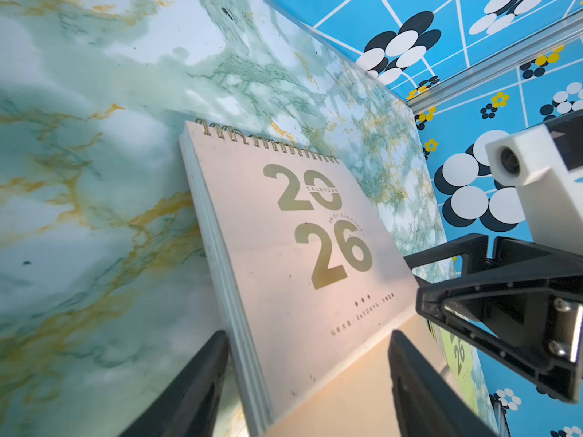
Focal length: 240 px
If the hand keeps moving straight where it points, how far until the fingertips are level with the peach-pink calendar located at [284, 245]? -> 4.7 centimeters from the fingertips.
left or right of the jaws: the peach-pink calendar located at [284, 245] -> Left for the peach-pink calendar located at [284, 245].
